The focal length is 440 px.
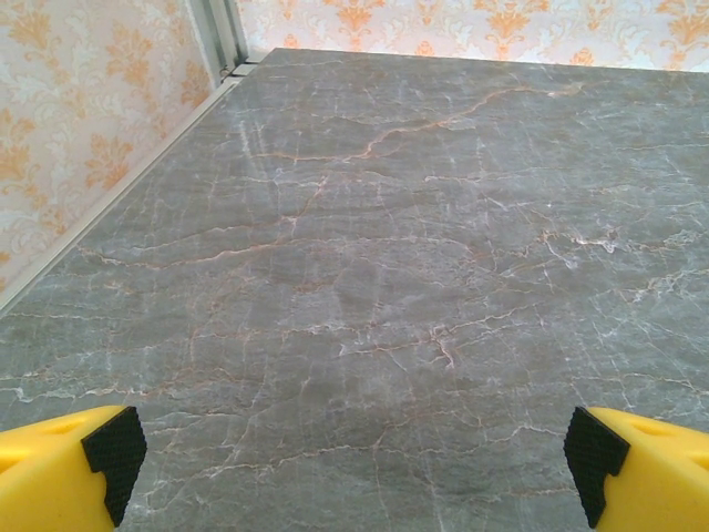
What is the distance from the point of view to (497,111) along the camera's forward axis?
32.7cm

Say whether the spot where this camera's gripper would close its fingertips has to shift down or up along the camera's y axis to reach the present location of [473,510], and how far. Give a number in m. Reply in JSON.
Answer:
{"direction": "down", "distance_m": 0.051}

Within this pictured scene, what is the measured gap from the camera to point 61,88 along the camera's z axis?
0.319 m

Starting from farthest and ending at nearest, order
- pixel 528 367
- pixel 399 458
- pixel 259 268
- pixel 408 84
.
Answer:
1. pixel 408 84
2. pixel 259 268
3. pixel 528 367
4. pixel 399 458

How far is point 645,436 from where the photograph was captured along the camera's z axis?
0.076 metres

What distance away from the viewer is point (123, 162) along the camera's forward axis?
0.391m

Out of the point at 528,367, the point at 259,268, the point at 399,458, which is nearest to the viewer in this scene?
the point at 399,458

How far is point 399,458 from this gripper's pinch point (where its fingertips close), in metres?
0.084

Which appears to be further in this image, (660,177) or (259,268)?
(660,177)

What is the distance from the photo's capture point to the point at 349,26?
1.387ft

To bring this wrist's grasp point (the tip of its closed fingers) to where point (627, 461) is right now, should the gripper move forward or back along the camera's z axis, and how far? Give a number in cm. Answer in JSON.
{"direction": "back", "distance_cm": 1.8}

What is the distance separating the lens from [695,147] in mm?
278

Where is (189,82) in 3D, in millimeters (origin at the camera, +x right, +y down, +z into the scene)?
(-164, -190, 446)

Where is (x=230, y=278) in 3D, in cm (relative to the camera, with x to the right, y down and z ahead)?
(-6.4, 0.6, 23.6)

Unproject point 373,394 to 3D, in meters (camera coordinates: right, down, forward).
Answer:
(0.010, 0.054, 0.185)

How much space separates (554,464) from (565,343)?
0.182 ft

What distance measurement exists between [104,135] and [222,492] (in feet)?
1.058

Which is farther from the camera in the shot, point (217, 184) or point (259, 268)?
point (217, 184)

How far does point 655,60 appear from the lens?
36.2 centimetres

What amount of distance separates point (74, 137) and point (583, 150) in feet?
1.231

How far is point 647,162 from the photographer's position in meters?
0.272

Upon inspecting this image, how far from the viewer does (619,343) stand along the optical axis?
0.625 ft

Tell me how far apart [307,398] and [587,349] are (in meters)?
0.124

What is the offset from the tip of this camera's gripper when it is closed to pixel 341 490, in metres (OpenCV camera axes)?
(-0.004, 0.048, 0.066)

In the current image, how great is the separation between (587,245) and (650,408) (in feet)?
0.296

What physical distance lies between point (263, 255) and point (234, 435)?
0.332ft

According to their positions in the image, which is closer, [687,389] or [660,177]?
[687,389]
